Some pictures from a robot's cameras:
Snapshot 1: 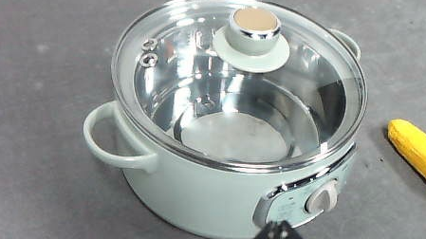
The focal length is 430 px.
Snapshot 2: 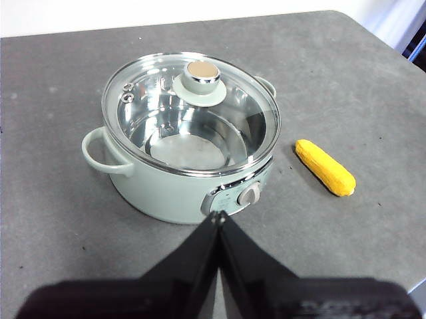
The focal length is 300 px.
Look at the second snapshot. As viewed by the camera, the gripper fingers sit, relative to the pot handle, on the right.
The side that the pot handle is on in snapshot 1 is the left.
